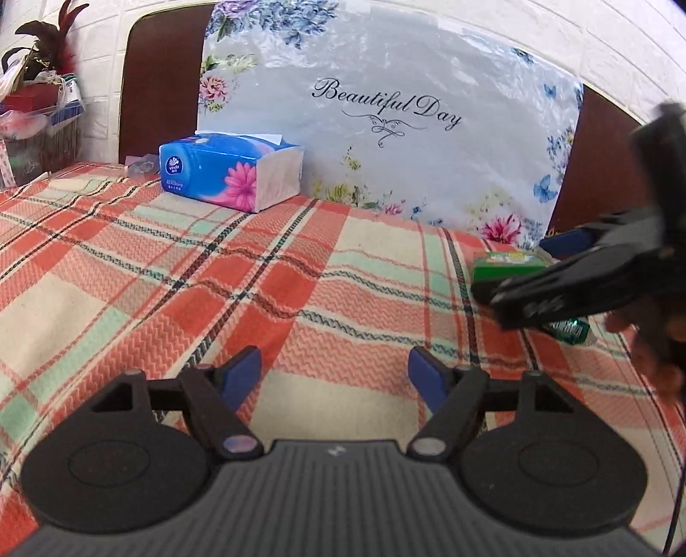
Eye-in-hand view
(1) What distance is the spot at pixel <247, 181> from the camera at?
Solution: About 11.1 in.
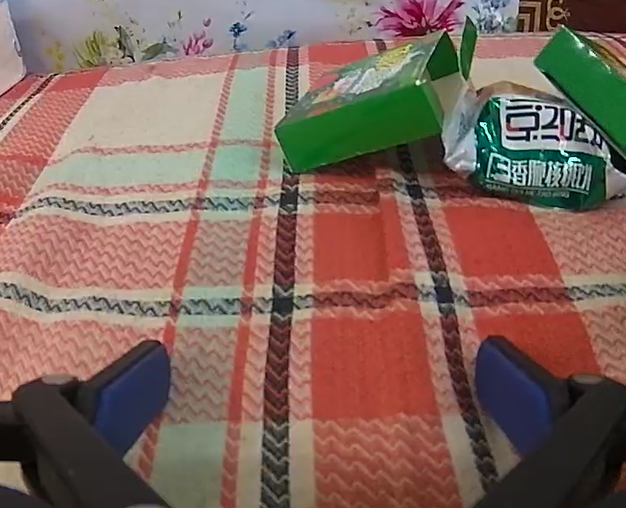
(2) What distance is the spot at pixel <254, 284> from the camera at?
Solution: About 7.1 in.
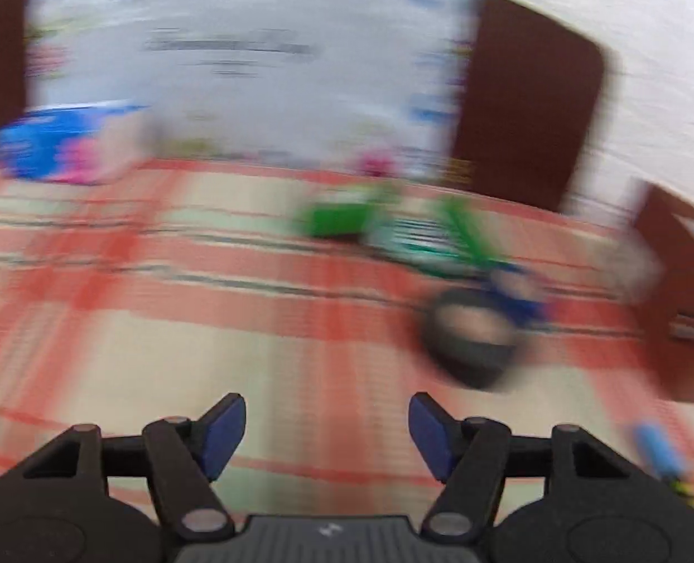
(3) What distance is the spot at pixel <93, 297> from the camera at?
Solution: About 8.7 in.
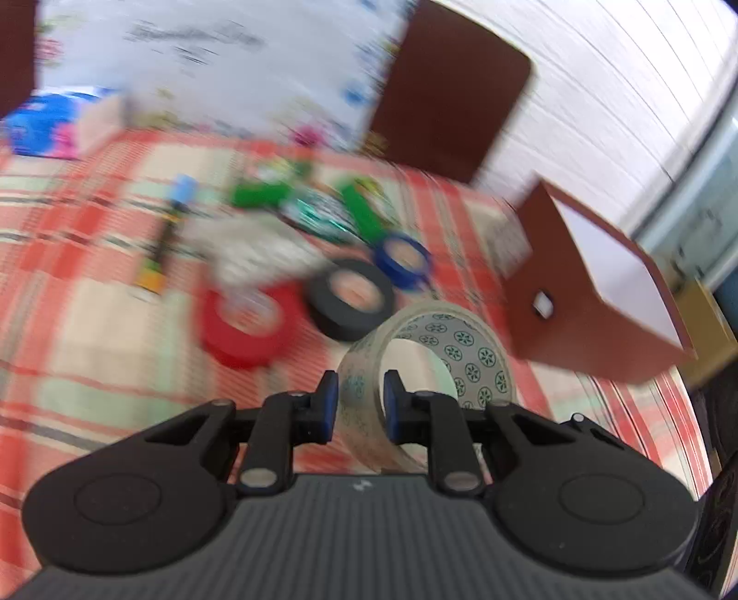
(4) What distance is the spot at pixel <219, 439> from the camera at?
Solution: About 3.0 in.
